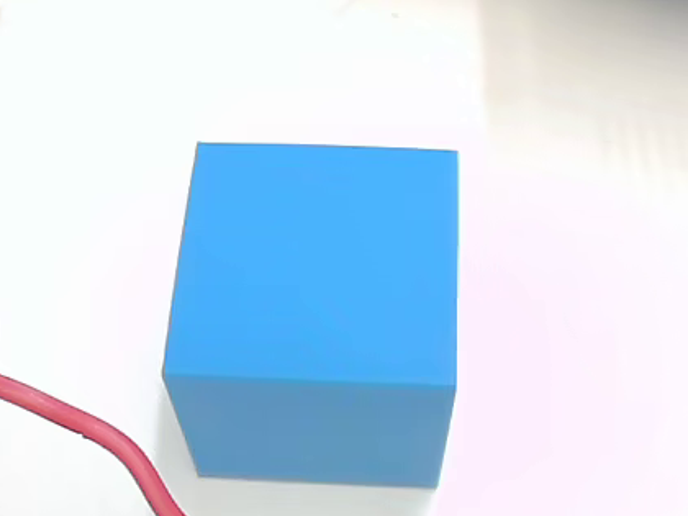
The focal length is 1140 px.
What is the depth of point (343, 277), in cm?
21.0
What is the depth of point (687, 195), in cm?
29.5
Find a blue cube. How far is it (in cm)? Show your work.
Location: (312, 351)
Edges: (173, 307), (456, 319)
Size in pixels = √((456 - 173)² + (319 - 307)²) = 283 px
Actual size ≈ 5.2 cm
Distance = focal length · actual size / size in pixels = 1140 · 5.2 / 283 = 20.9 cm
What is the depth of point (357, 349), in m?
0.204
